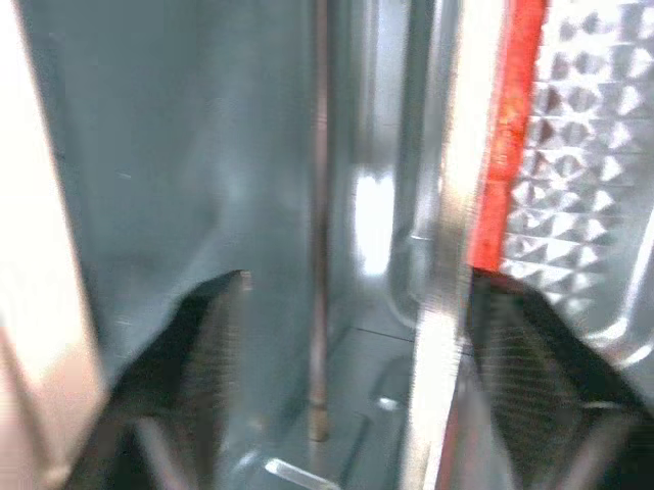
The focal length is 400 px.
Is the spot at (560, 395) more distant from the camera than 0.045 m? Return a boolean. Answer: true
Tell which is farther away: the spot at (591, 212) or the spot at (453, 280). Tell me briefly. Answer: Looks like the spot at (591, 212).
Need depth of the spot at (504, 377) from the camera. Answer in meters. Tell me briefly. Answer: Estimated at 0.076 m.
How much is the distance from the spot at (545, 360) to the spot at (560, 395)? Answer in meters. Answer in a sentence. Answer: They're about 0.006 m apart.
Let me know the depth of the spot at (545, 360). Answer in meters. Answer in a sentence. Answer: I'd say 0.066 m.
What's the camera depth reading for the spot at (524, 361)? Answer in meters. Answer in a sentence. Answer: The spot at (524, 361) sits about 0.071 m away.
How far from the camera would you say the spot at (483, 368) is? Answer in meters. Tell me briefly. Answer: Maybe 0.084 m.
